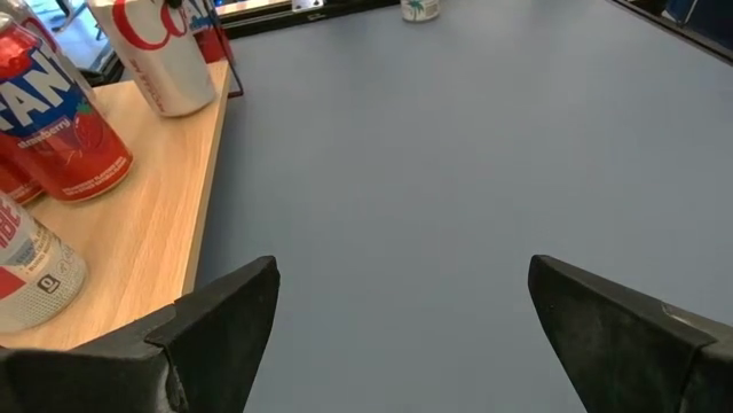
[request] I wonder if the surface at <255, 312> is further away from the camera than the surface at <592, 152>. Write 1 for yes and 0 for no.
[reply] 0
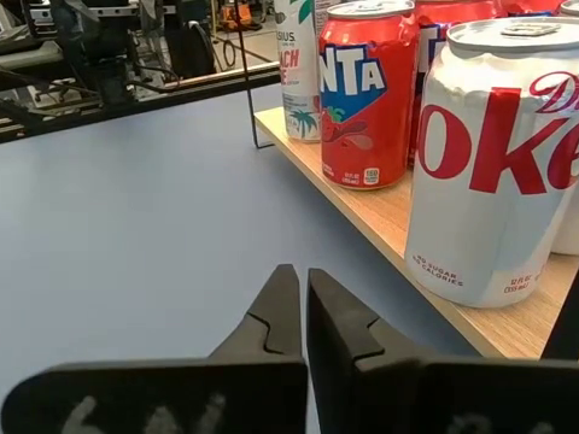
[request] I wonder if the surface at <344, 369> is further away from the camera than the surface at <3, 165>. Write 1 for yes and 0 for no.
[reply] 0
